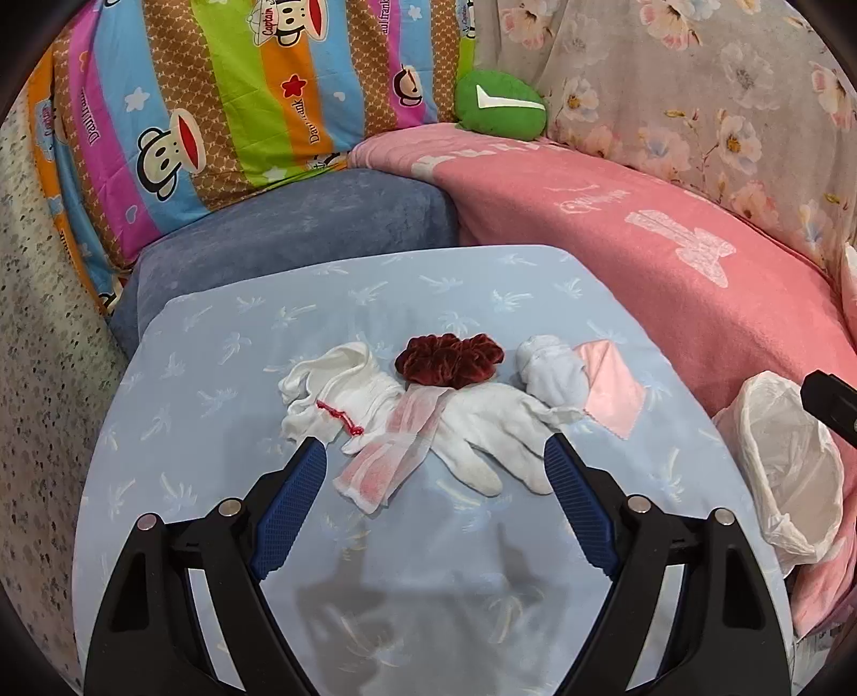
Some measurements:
**Question:** Which side of the image should the pink cloth at (614, 402) move toward to become horizontally centred?
**Answer:** left

**Question:** I need the image direction: is the dark red scrunchie up or down from the light blue cushion at (349, 213) in this shot?
**Answer:** down

**Question:** In this photo, which way must the light blue cushion at (349, 213) travel vertically to reach the pink cloth at (614, 402): up or down?
**Answer:** down

**Question:** To get to the dark red scrunchie, must the pink cloth at (614, 402) move right or left in the picture?
**Answer:** left

**Question:** Would a person carrying the light blue cushion at (349, 213) over to the pink cloth at (614, 402) have to move it toward the right or the left side of the photo?
**Answer:** right

